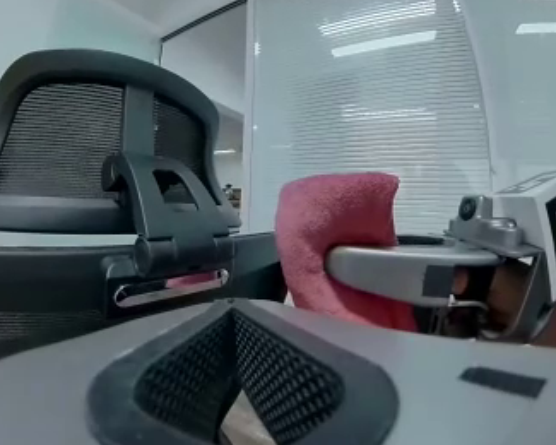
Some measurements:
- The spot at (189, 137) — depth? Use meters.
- 0.301 metres
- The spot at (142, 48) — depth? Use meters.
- 1.524 metres
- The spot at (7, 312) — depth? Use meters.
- 0.109 metres
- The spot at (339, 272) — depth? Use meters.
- 0.166 metres
